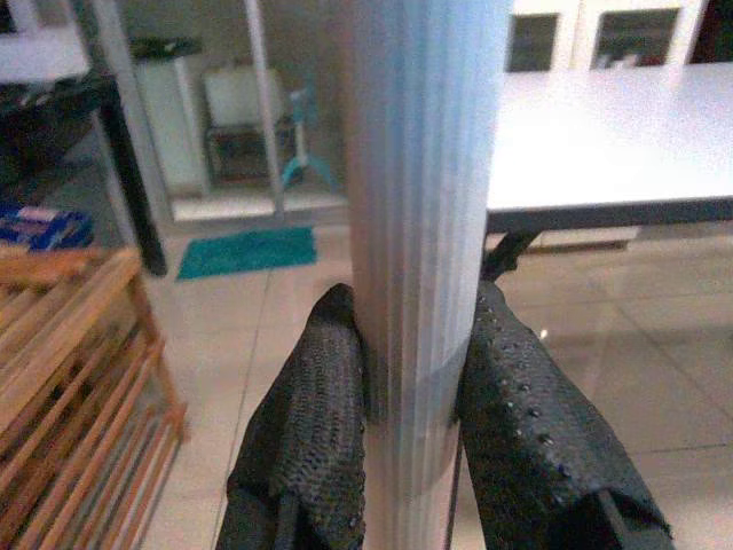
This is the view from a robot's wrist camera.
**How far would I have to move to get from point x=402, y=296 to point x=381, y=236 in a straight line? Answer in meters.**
0.010 meters

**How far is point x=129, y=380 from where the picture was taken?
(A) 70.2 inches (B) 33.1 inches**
(B) 33.1 inches

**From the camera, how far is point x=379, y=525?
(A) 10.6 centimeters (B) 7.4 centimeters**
(A) 10.6 centimeters

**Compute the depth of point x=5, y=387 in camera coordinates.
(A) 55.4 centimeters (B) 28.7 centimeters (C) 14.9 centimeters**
(A) 55.4 centimeters

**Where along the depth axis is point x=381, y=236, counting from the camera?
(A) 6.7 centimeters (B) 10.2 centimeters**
(A) 6.7 centimeters

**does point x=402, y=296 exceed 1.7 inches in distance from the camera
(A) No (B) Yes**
(B) Yes

